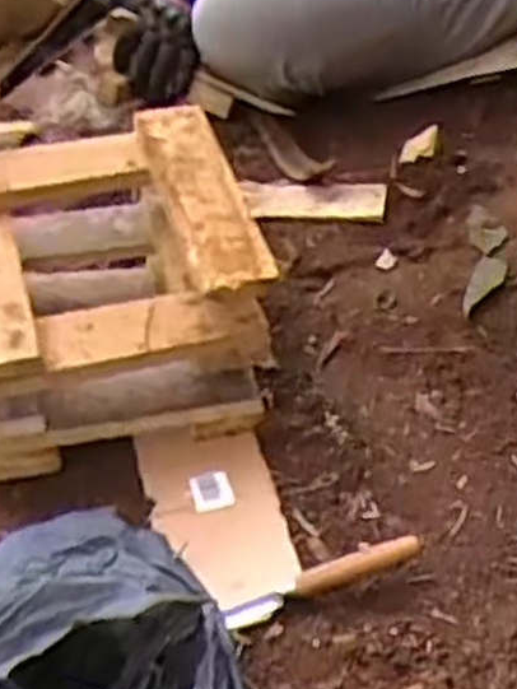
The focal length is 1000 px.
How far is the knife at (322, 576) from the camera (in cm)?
72.9
